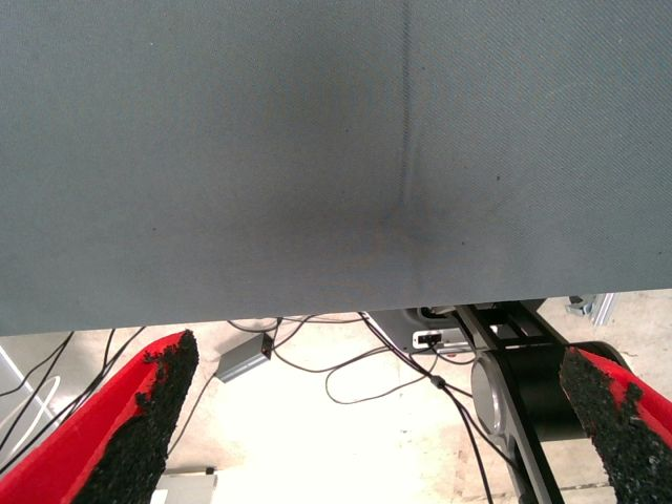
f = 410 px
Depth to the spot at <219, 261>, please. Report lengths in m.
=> 0.217 m, roughly.
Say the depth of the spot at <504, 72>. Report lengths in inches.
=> Estimated at 6.7 in.
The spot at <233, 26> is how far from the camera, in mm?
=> Roughly 158 mm.
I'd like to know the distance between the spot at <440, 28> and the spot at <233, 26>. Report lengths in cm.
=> Approximately 8.1 cm.
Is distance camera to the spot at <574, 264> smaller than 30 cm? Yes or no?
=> Yes
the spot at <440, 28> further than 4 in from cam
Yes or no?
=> Yes
